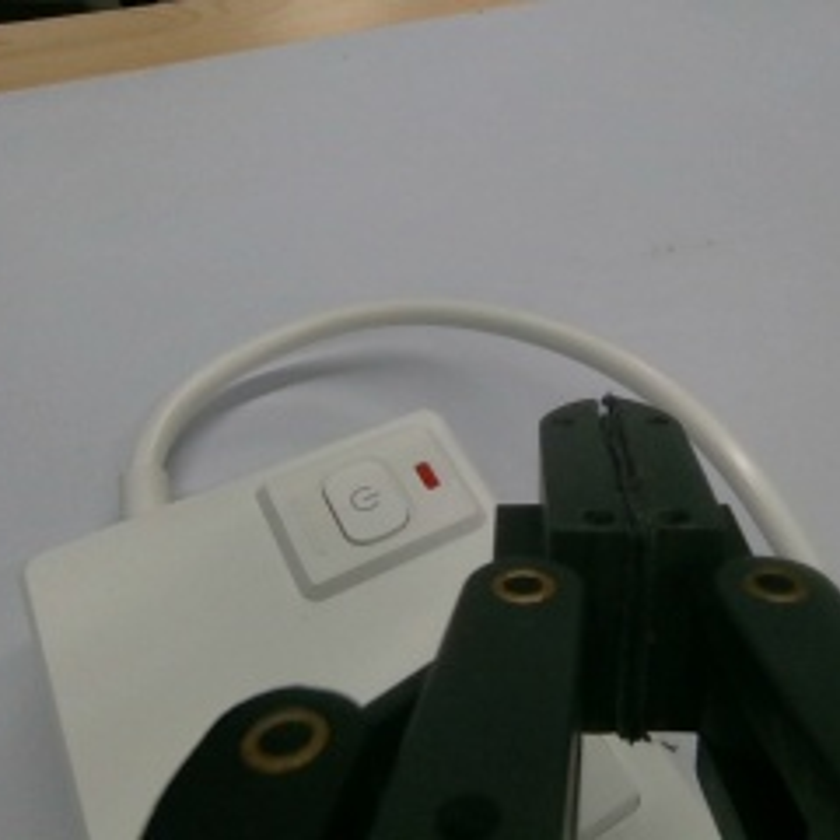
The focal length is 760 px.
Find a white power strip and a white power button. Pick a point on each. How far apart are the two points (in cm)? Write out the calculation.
White power strip: pixel (281, 582), depth ≈ 14.1 cm
White power button: pixel (362, 495), depth ≈ 15.2 cm
Difference across the image ≈ 2.0 cm
Depth difference = 15.2 − 14.1 = 1.1 cm
Straight-line distance = √(difference across the image² + depth difference²) = √(2.0² + 1.1²) = 2.3 cm
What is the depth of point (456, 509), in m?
0.15
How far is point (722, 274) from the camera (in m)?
0.25
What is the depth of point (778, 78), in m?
0.35
